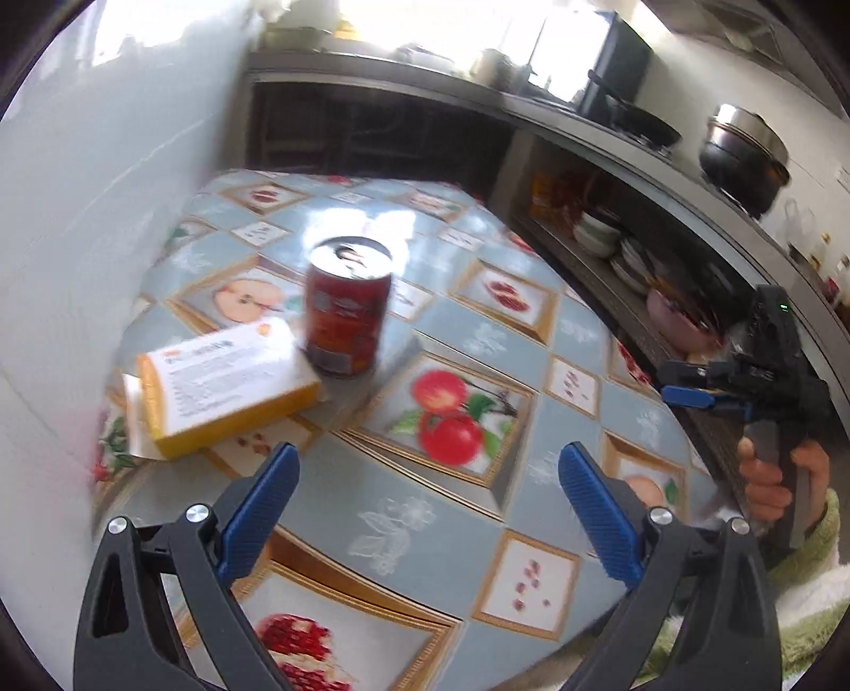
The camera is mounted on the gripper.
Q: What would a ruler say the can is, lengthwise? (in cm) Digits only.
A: 10.2
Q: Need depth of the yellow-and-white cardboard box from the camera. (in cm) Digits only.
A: 16.7
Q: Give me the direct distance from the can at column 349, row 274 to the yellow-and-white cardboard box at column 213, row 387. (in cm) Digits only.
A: 10.9
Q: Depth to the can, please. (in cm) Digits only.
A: 19.0
